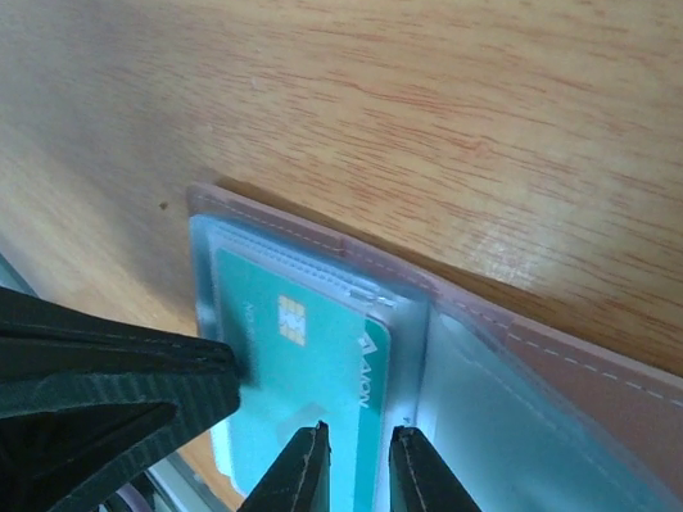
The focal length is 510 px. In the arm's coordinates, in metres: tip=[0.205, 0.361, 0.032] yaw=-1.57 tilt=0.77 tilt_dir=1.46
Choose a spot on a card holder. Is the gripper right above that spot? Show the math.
Card holder: pixel (588, 452)
Spot straight below the gripper: (399, 425)
Offset right in the picture ≈ 0.035 m
Offset up in the picture ≈ 0.010 m (as if seen from straight overhead; perspective puts the point's pixel below the landing spot)
Picture right, in the arm's axes = (cos(yaw), sin(yaw)) = (cos(-1.57), sin(-1.57)) = (0.001, -1.000)
Picture up, in the arm's axes = (-sin(yaw), cos(yaw)) = (1.000, 0.001)
Move = offset right · picture right + offset up · picture up = 0.035 · (0.001, -1.000) + 0.010 · (1.000, 0.001) = (0.010, -0.035) m
Goal = tip + move = (0.205, 0.361) + (0.010, -0.035) = (0.215, 0.326) m
Length of the move = √(0.010² + (-0.035)²) = 0.036 m
Lined up (within 0.02 m)? 0.036 ≥ 0.02, so no
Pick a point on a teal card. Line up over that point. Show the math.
Teal card: pixel (312, 356)
Spot straight below the gripper: (399, 425)
Offset right in the picture ≈ -0.022 m
Offset up in the picture ≈ 0.008 m
Picture right, in the arm's axes = (cos(yaw), sin(yaw)) = (cos(-1.57), sin(-1.57)) = (0.001, -1.000)
Picture up, in the arm's axes = (-sin(yaw), cos(yaw)) = (1.000, 0.001)
Move = offset right · picture right + offset up · picture up = -0.022 · (0.001, -1.000) + 0.008 · (1.000, 0.001) = (0.008, 0.022) m
Goal = tip + move = (0.205, 0.361) + (0.008, 0.022) = (0.213, 0.383) m
Length of the move = √(0.008² + 0.022²) = 0.023 m
Lined up before the move (within 0.02 m)? 0.023 ≥ 0.02, so no
